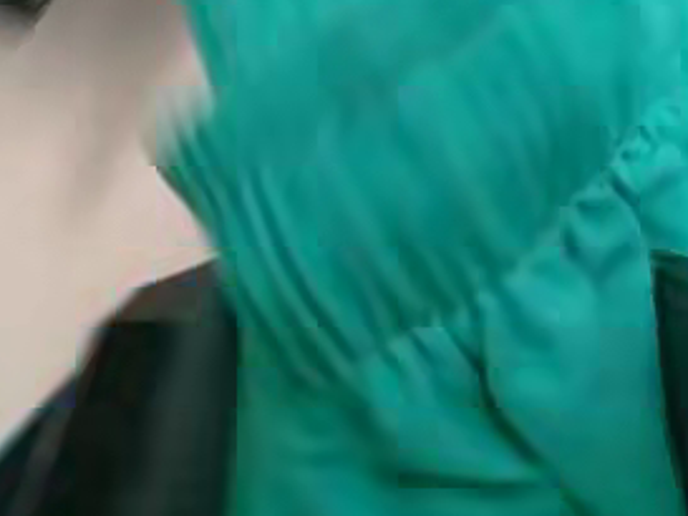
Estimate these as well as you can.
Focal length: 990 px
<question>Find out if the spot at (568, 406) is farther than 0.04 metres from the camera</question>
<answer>Yes</answer>
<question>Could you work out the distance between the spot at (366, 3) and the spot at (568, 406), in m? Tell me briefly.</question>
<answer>It's about 0.04 metres.</answer>
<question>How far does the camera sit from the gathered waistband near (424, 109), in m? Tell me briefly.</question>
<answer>Around 0.09 metres.</answer>
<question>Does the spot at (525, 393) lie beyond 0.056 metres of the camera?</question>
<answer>Yes</answer>
